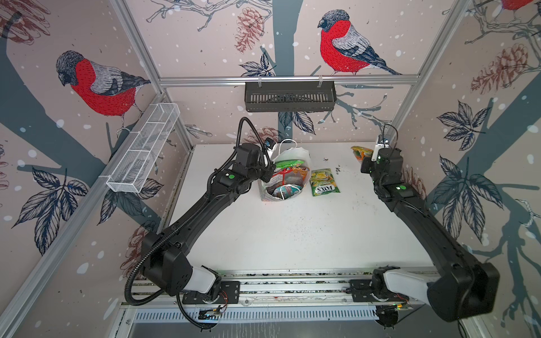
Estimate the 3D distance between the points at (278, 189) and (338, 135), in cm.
57.1
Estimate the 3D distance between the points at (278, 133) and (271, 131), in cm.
4.8
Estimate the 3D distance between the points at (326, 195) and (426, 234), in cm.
54.0
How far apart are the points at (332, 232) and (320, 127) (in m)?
0.589
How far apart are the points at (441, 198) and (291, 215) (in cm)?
62.4
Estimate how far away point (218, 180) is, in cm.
55.5
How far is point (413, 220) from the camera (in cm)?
49.6
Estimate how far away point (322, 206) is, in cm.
98.0
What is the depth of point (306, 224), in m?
0.919
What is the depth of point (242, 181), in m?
0.569
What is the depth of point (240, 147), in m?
0.587
